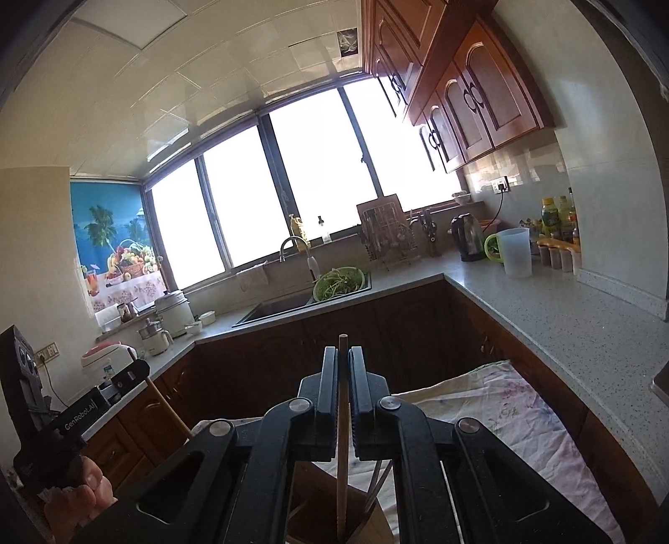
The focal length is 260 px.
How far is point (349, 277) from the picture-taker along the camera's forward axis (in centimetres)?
145.8

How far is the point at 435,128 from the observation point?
119.1 centimetres

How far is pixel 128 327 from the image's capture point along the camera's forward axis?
1310 mm

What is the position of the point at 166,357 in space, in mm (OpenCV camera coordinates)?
(-982, 396, 1183)

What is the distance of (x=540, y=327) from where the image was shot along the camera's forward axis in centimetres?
44.8

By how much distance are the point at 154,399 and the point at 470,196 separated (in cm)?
236.8

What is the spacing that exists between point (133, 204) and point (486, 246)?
265.1 centimetres

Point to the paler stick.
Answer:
(343, 440)

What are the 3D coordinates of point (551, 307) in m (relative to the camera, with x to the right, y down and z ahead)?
(0.541, 0.051, 0.494)

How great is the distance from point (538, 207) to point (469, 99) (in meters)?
0.59

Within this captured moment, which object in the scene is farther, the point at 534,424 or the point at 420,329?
the point at 420,329

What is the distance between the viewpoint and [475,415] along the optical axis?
0.38 m

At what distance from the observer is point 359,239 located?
5.471 feet

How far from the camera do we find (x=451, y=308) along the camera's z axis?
1120 mm

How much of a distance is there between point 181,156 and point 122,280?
3.913 ft

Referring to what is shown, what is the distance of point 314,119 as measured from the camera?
168.3 cm

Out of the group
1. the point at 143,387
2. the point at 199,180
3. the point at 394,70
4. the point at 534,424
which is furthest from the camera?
the point at 199,180

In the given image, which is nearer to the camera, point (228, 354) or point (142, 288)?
point (228, 354)
